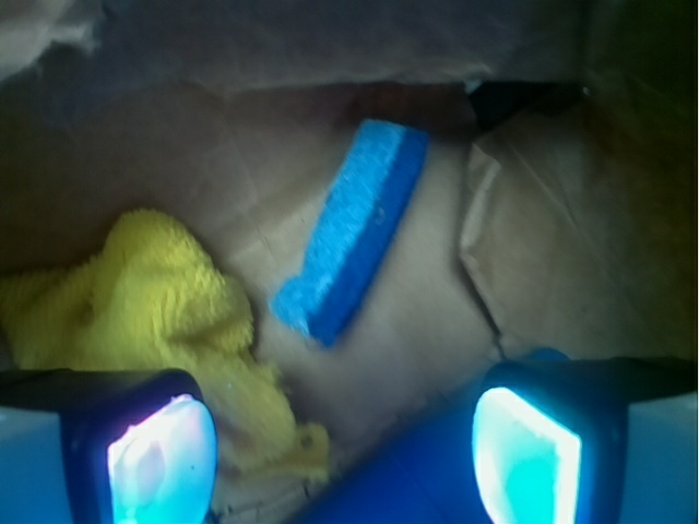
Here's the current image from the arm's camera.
yellow cloth (x, y) - (142,305)
pixel (14,264) camera distance - 3.4 in
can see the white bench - no
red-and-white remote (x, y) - not in this picture
point-to-point distance pixel (165,379)–the blue sponge at (355,229) - 2.3 in
